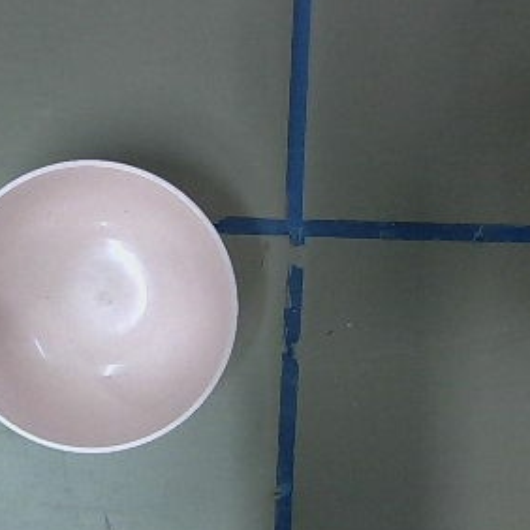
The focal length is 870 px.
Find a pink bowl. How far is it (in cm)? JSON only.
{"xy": [91, 282], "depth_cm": 50.2}
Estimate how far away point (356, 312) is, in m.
0.507
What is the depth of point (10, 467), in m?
0.522
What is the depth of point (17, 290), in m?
0.491
